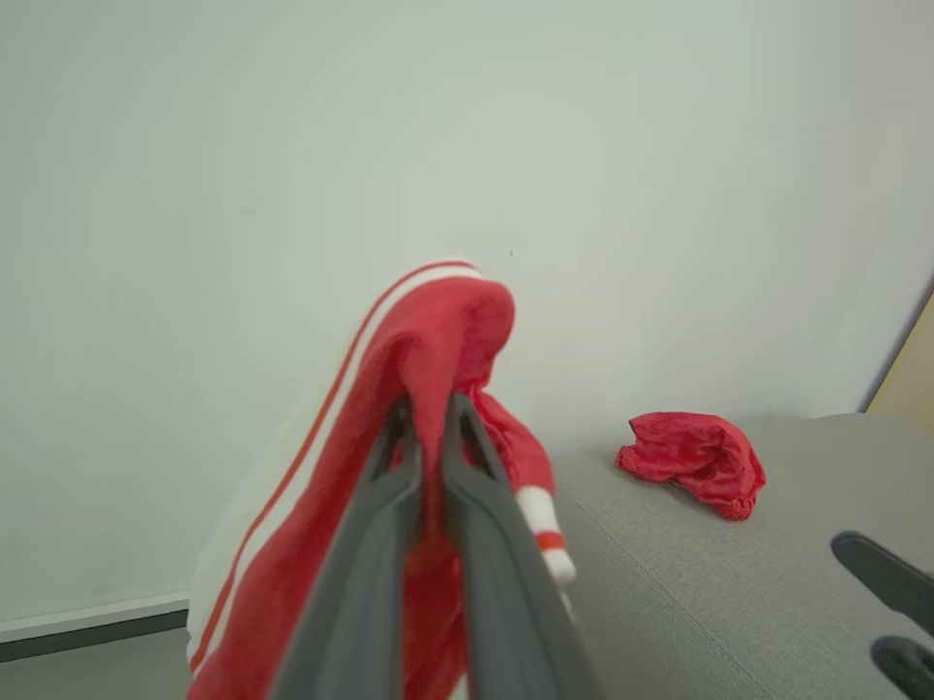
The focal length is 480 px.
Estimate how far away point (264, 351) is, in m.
0.588
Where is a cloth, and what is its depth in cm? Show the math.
Pixel: (689, 450)
Edge pixels: (681, 486), (714, 416)
Span in the image = sqrt((714 - 681)^2 + (486 - 416)^2) = 77 px
Real span: about 9.9 cm
Depth = focal length * real span / span in the image = 480 * 9.9 / 77 = 61.7 cm
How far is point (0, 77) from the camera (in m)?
0.387
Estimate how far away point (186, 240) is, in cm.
50.1
